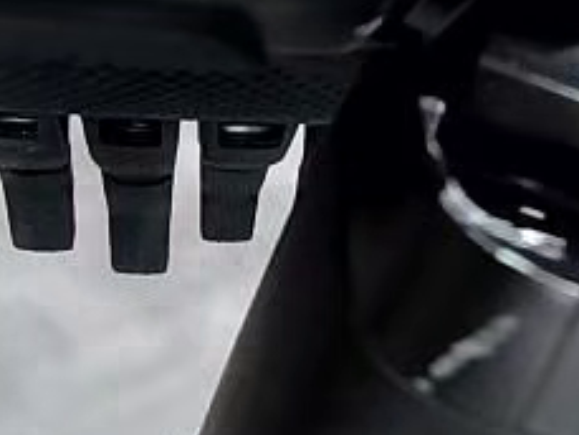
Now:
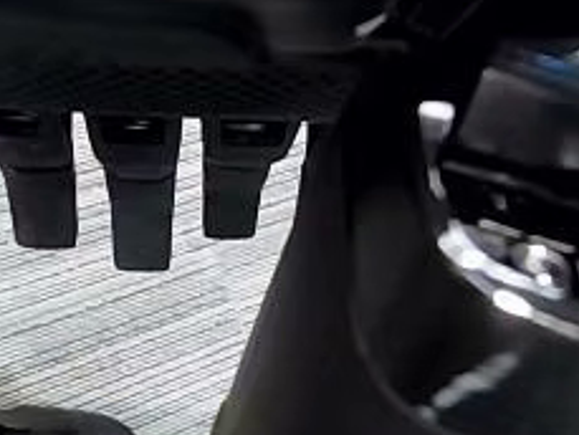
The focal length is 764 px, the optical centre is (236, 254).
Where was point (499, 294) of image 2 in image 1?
moved
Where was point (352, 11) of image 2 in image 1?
on the gripper
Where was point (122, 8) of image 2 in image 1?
on the gripper
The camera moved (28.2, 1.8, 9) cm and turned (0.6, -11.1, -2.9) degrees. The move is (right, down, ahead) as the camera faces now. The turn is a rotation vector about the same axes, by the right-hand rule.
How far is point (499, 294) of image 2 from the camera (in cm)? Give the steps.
Match in image 1: it moved, so can't triangulate
Depth ~ 6.1 cm
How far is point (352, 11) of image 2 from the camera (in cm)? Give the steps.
Match in image 1: it moves with the camera, so can't triangulate
Depth ~ 6.5 cm
